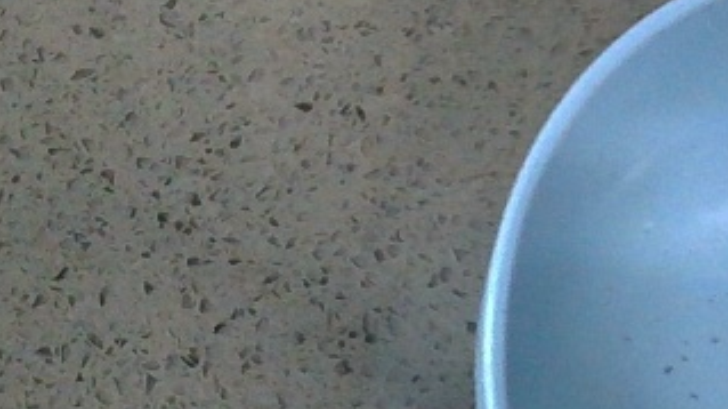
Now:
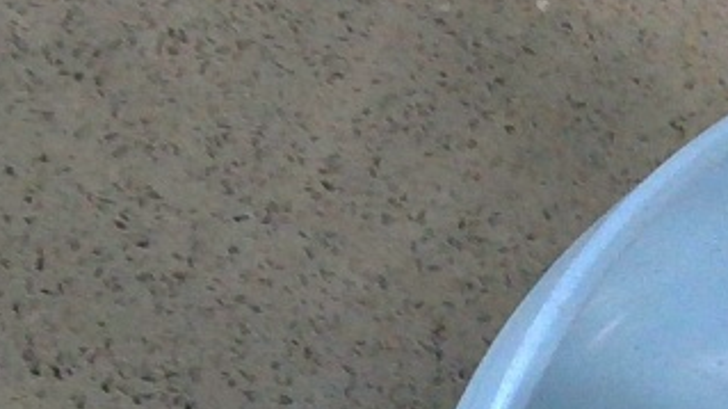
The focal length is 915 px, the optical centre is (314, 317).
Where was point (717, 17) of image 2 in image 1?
out of view
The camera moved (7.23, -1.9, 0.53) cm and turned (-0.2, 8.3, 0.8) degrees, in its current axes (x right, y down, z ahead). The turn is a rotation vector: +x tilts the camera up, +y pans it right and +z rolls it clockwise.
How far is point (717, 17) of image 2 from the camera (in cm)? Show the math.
In image 1: out of view, so can't triangulate
Estimated depth ~ 24.2 cm
